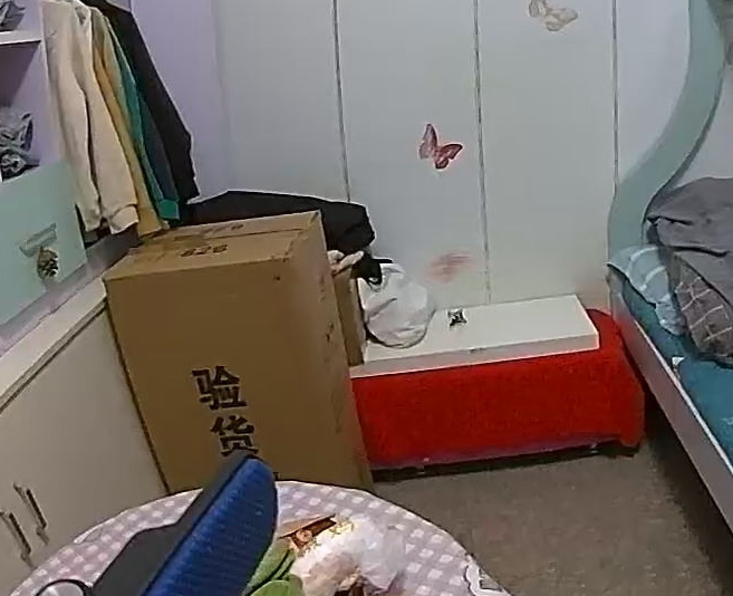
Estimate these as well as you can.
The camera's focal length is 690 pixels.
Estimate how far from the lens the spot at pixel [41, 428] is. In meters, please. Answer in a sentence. From where the picture was taken, the spot at pixel [41, 428] is about 1.155 meters away.
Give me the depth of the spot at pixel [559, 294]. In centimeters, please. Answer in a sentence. The camera sees the spot at pixel [559, 294] at a depth of 207.4 centimeters.
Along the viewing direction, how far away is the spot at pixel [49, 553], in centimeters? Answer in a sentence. The distance from the camera to the spot at pixel [49, 553] is 109.5 centimeters.
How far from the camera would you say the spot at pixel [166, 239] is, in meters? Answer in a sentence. The distance from the camera to the spot at pixel [166, 239] is 1.600 meters.
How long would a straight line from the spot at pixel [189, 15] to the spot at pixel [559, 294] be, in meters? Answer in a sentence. In the real scene, the spot at pixel [189, 15] and the spot at pixel [559, 294] are separated by 1.395 meters, point to point.
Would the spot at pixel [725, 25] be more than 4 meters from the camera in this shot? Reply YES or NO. NO
